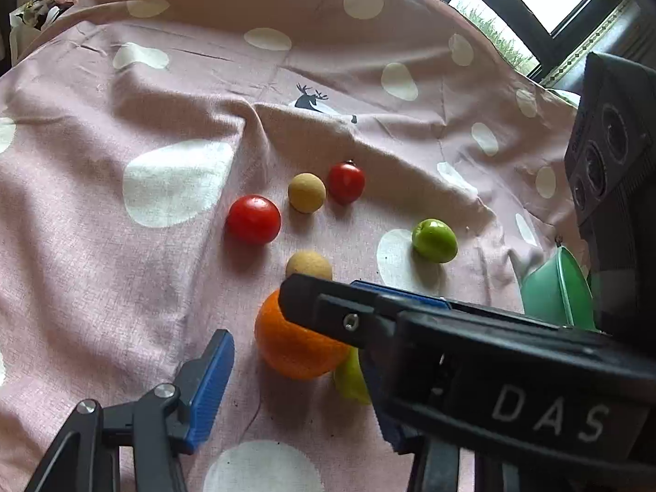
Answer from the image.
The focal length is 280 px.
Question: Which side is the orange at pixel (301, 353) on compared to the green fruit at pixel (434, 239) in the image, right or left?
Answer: left

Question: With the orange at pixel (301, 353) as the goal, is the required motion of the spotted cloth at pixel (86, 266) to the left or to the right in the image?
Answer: right

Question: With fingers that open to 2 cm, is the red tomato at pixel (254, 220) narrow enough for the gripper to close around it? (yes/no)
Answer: No.

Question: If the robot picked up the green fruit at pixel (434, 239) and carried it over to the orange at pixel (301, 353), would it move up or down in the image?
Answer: down

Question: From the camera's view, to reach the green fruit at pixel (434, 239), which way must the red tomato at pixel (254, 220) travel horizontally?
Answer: right

